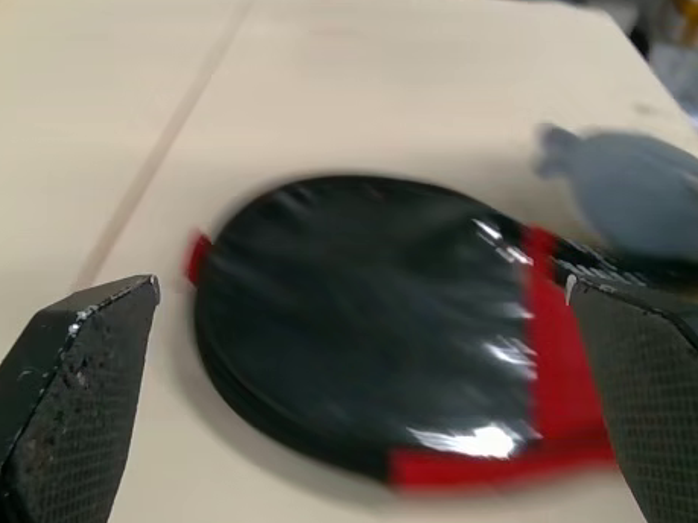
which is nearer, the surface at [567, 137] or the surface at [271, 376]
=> surface at [271, 376]
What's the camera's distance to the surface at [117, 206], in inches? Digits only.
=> 12.6
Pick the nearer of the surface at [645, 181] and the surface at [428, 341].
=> surface at [428, 341]
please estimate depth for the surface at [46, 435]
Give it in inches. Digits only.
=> 2.4
